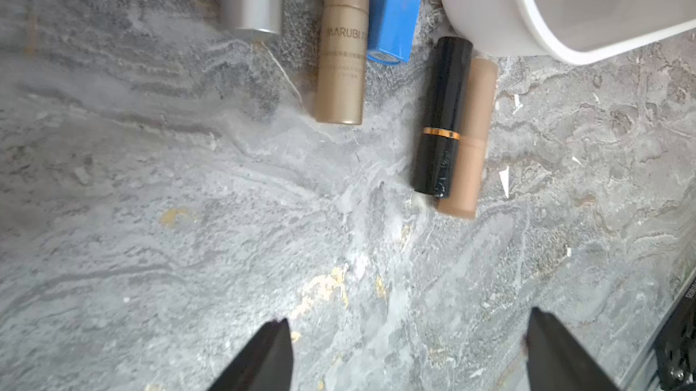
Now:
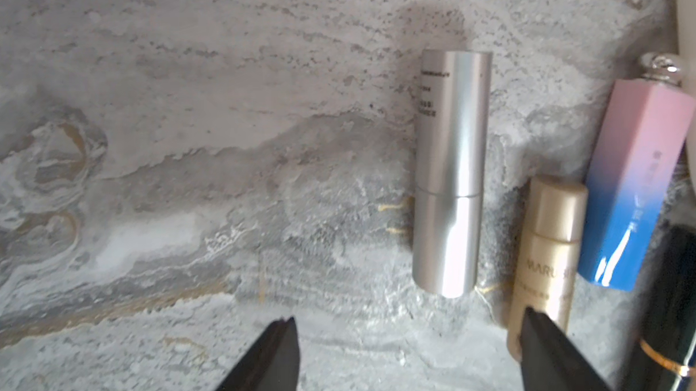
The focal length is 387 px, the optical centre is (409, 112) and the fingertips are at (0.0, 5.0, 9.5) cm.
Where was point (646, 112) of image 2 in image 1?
out of view
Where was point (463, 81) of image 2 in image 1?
out of view
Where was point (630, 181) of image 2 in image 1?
out of view
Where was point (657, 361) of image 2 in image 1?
[432, 133]
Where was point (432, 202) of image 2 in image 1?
out of view
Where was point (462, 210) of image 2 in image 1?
out of view
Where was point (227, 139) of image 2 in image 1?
out of view
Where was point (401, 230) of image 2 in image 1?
[207, 4]
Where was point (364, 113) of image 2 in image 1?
out of view
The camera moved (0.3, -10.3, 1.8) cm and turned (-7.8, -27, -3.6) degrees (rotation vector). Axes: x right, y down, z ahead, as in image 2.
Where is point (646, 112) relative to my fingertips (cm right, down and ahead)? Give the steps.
Same point in image 1: out of view, so can't triangulate
Estimated depth ≈ 12.8 cm
Right of the camera = (x − centre x) × depth / focal length = (646 − 409) × 12.8 / 387 = 7.8 cm
Down from the camera = (y − centre y) × depth / focal length = (112 − 112) × 12.8 / 387 = 0.0 cm
Offset = (right, down, depth) − fingertips = (7.8, 0.0, 12.8) − (0.0, 5.0, 9.5) = (7.8, -5.0, 3.3) cm
Between the fingers? no
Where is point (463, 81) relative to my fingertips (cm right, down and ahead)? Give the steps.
Same point in image 1: out of view, so can't triangulate
Estimated depth ≈ 11.4 cm
Right of the camera = (x − centre x) × depth / focal length = (463 − 409) × 11.4 / 387 = 1.6 cm
Down from the camera = (y − centre y) × depth / focal length = (81 − 112) × 11.4 / 387 = -0.9 cm
Offset = (right, down, depth) − fingertips = (1.6, -0.9, 11.4) − (0.0, 5.0, 9.5) = (1.6, -5.9, 1.9) cm
Between the fingers? no
